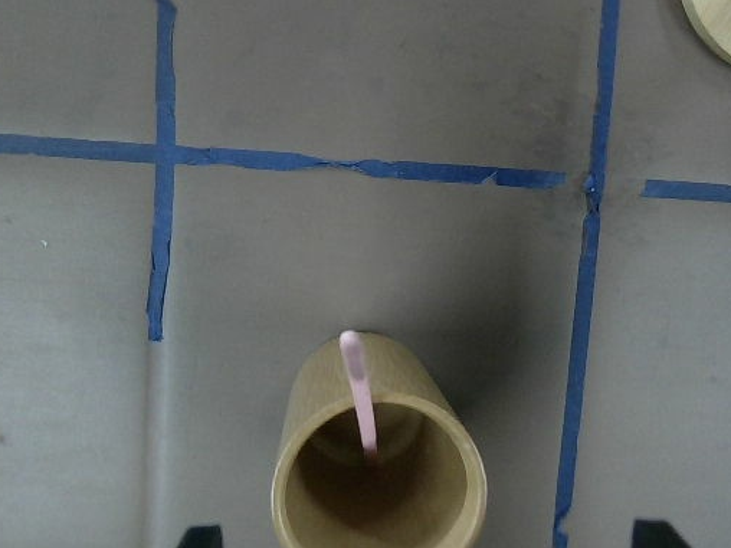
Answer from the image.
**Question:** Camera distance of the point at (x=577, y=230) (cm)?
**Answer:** Roughly 37.3 cm.

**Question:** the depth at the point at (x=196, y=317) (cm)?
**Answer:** Roughly 36.8 cm.

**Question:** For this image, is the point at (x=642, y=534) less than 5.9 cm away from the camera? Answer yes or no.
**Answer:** No.

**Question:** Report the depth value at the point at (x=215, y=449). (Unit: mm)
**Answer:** Roughly 374 mm.

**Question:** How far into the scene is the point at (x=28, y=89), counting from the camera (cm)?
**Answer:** Roughly 35.4 cm.

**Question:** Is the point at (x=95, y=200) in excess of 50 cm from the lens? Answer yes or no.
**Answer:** No.

